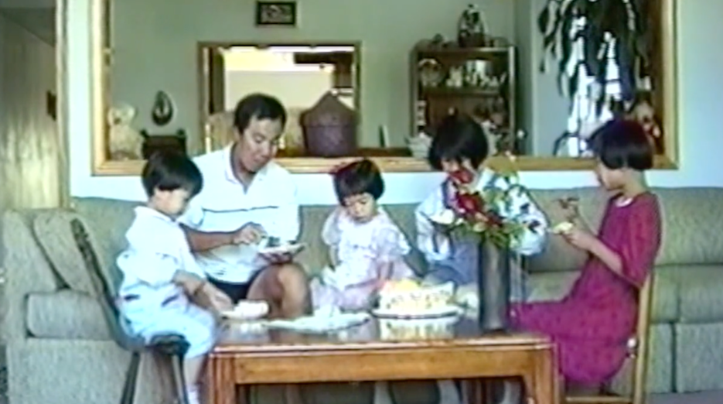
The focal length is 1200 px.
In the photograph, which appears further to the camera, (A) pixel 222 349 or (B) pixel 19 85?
(B) pixel 19 85

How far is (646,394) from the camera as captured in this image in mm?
4175

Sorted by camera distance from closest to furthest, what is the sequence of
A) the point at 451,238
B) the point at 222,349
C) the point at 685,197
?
the point at 222,349, the point at 451,238, the point at 685,197

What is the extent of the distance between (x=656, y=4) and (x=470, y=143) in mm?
1802

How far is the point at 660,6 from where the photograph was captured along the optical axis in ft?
17.5

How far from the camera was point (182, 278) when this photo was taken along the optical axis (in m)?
3.44

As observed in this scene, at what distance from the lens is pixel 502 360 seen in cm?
295

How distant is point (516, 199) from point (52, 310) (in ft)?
5.84

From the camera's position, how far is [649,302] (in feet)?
11.0

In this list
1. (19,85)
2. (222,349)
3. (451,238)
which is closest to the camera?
(222,349)

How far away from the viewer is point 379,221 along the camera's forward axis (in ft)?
13.2

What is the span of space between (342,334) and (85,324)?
4.74ft

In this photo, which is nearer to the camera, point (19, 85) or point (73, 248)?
point (73, 248)

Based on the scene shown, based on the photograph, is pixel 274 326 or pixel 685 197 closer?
pixel 274 326

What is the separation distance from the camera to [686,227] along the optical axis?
16.0ft

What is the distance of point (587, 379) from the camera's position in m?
3.42

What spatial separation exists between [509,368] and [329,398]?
4.66 ft

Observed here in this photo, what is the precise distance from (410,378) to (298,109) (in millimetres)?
2913

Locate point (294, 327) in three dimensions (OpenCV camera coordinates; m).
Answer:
(-0.17, 0.33, 3.13)

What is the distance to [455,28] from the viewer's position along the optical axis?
5979mm

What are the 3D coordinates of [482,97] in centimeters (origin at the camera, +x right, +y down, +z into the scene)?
(59, -51, 584)

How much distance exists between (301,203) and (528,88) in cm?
137

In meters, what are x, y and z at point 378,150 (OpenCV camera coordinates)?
(0.08, -0.23, 5.48)
